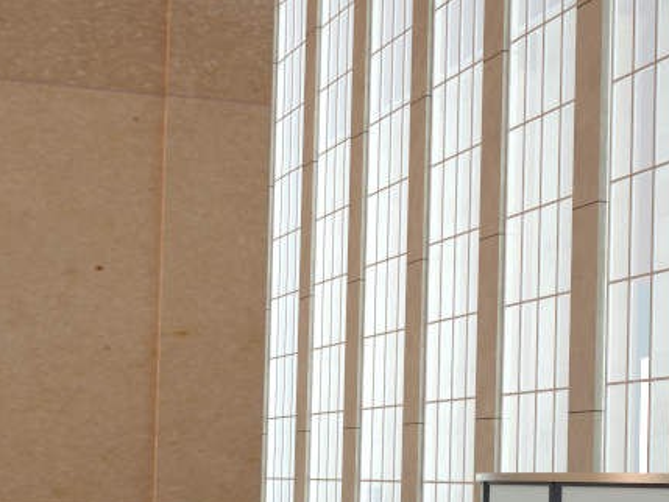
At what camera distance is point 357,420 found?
107 feet

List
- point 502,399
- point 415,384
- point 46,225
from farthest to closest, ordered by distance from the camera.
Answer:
point 415,384 → point 502,399 → point 46,225

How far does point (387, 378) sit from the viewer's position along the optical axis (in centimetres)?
3147

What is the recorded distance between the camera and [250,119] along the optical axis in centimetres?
713

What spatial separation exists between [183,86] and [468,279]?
849 inches

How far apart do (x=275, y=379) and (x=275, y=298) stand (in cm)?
227

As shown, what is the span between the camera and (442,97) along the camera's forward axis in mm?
30238

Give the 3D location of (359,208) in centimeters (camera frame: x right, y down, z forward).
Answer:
(56, -99, 3348)

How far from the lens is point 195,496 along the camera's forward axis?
673 centimetres

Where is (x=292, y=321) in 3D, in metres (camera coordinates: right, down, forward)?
(-1.13, 1.90, 37.47)

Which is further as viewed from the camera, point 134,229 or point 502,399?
point 502,399

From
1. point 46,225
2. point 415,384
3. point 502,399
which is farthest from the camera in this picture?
point 415,384

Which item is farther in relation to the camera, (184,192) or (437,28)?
(437,28)

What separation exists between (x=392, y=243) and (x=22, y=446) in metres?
25.6

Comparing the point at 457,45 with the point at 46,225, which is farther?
the point at 457,45

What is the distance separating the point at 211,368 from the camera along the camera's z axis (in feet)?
22.5

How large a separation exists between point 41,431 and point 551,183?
790 inches

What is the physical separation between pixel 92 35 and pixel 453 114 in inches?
911

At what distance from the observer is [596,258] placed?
23893 mm

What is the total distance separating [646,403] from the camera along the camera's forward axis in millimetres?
22393

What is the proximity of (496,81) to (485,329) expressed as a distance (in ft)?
15.6

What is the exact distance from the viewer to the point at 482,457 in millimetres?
26762

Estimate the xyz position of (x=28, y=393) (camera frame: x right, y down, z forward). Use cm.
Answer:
(-147, 68, 652)
